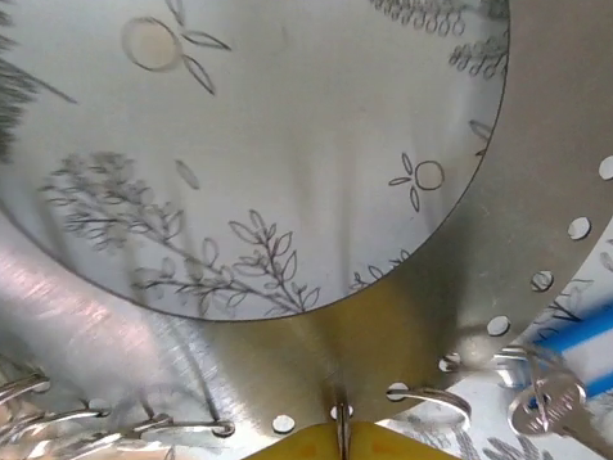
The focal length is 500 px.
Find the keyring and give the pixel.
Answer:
(571, 117)

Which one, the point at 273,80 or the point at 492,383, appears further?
the point at 492,383

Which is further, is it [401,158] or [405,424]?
[405,424]

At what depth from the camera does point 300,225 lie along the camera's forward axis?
95 mm

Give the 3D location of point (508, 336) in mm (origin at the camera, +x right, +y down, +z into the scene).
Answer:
(43, 23, 104)

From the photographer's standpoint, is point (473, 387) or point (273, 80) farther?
point (473, 387)

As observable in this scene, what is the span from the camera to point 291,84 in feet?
0.28

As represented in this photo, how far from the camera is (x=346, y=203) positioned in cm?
9.4

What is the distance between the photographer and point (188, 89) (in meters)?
0.09

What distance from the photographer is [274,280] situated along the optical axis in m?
0.10

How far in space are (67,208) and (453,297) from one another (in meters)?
0.07

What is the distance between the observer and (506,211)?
0.310ft

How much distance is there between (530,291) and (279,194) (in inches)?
2.17

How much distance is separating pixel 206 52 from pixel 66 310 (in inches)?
2.15

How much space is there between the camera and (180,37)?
0.274ft

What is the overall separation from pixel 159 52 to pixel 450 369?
0.08m

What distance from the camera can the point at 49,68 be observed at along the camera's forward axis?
0.276 ft

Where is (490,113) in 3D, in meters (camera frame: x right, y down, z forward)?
(0.033, -0.021, 0.090)
